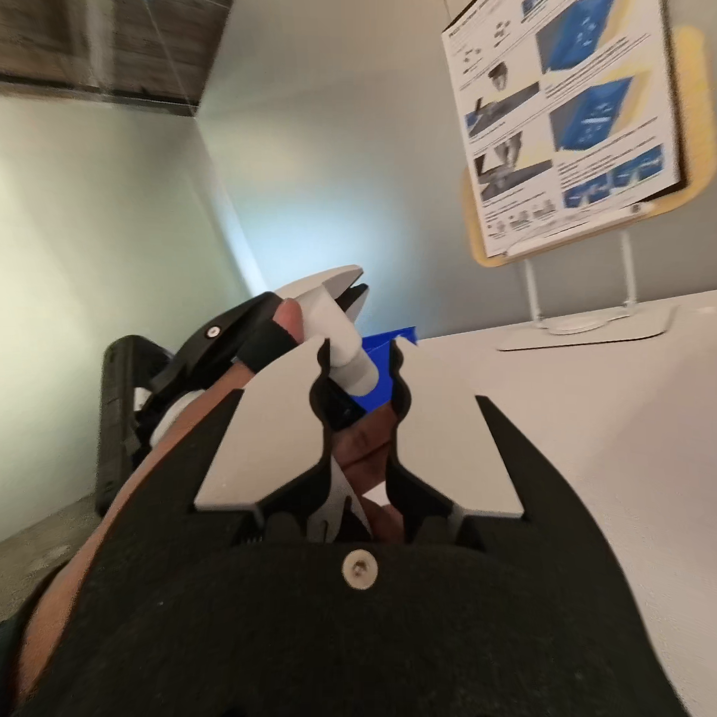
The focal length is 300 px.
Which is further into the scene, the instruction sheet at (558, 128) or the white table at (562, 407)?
The instruction sheet.

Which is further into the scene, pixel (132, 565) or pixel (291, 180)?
Pixel (291, 180).

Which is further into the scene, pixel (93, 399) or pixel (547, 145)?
Pixel (93, 399).

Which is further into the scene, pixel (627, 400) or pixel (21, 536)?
Pixel (21, 536).

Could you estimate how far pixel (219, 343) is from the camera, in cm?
Roughly 13.8 cm.

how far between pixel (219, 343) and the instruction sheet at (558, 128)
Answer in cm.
Roughly 63.5 cm.

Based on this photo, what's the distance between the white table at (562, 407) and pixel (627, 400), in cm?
Roughly 5.3 cm.

